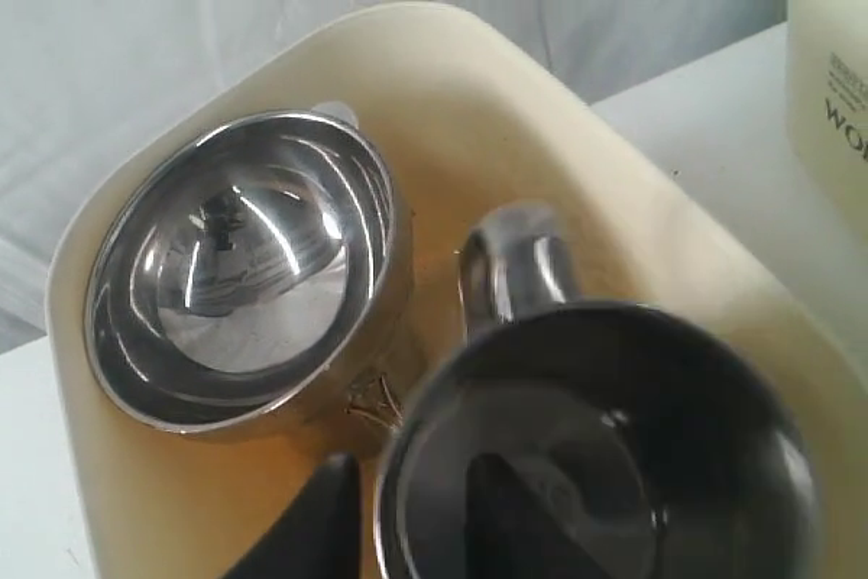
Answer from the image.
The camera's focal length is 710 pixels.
How much does the wrist need to advance for the fingertips to be even with the shiny round steel bowl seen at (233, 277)?
Answer:
14.5 centimeters
The shiny round steel bowl, relative to the gripper: left side or right side?
Answer:
left
